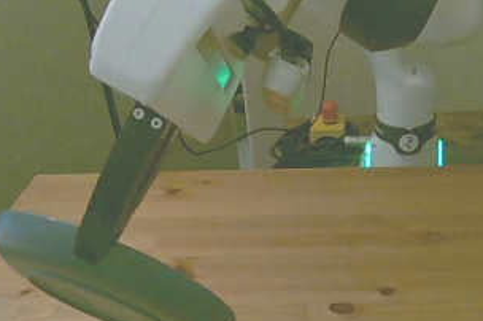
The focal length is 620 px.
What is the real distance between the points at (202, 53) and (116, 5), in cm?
6.1
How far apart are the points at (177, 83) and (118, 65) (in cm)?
3.7
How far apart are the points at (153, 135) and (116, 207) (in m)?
0.050
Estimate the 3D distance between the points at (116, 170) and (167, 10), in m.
0.119
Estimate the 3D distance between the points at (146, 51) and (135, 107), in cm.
8.0
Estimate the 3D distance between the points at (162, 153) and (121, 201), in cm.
4.2
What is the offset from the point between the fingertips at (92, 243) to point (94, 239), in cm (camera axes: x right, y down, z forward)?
0.4, -0.3, -0.8
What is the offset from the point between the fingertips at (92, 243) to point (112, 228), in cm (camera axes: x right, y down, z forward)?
1.5, -1.0, -1.0
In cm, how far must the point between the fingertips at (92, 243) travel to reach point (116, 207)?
3.2
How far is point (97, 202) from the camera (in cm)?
37.6
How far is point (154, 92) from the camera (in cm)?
31.0
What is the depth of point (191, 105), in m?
0.372
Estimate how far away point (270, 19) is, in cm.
37.5
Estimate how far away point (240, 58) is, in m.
0.437
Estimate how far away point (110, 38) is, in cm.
28.8
